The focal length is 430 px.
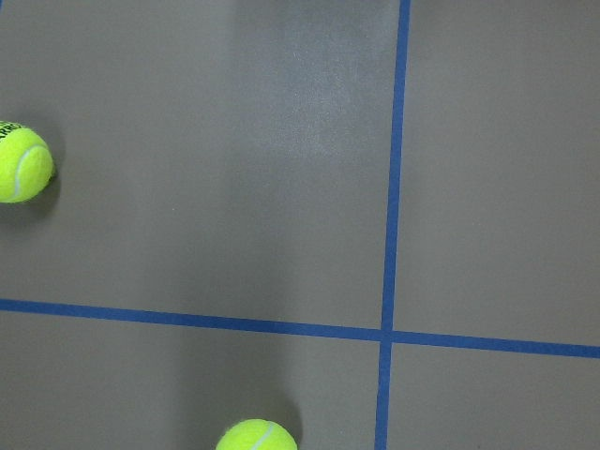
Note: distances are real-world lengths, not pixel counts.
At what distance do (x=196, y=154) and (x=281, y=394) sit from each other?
0.228 m

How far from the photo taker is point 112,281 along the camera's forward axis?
1.269ft

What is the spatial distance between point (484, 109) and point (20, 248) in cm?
44.6

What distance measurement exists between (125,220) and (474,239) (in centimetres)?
31.6

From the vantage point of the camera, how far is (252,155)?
0.401 meters

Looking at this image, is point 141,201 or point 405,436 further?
point 141,201

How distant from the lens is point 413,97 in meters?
0.407

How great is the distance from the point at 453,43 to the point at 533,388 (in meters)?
0.322

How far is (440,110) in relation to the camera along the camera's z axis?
1.329 ft

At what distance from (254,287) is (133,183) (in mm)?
147

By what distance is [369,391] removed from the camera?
14.60 inches

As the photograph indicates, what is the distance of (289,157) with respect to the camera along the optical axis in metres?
0.401

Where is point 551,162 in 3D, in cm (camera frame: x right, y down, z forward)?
(23.1, -5.6, 39.7)

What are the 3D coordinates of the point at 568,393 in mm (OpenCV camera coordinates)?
(230, 145, 368)

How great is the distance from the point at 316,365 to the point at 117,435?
180 mm

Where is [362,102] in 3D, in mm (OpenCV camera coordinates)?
(59, -114, 407)

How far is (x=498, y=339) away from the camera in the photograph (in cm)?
37.6

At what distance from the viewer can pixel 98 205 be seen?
39.6 cm

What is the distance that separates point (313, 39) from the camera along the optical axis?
416mm

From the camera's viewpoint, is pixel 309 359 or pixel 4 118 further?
pixel 4 118
